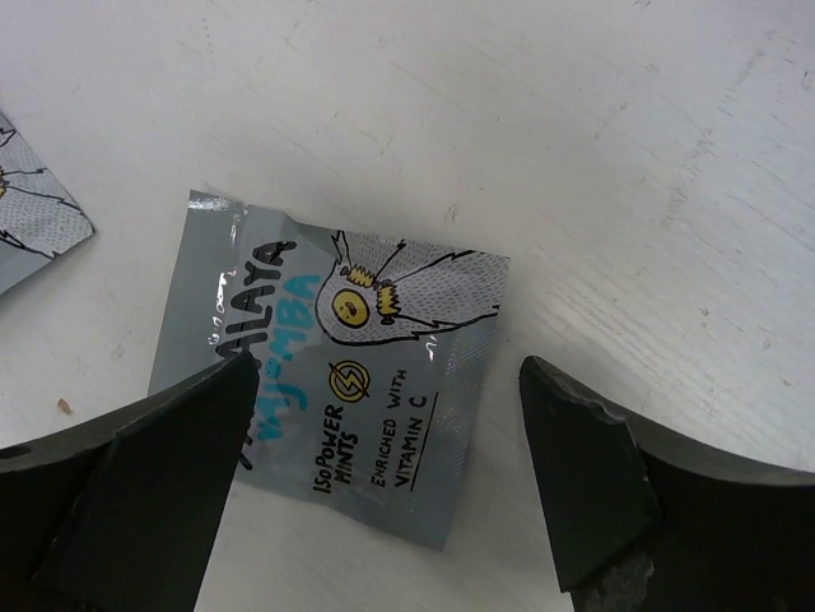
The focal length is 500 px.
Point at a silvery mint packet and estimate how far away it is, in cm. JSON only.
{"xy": [366, 330], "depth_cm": 15.5}
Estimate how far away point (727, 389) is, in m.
0.14
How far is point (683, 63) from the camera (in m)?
0.14
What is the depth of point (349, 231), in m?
0.16
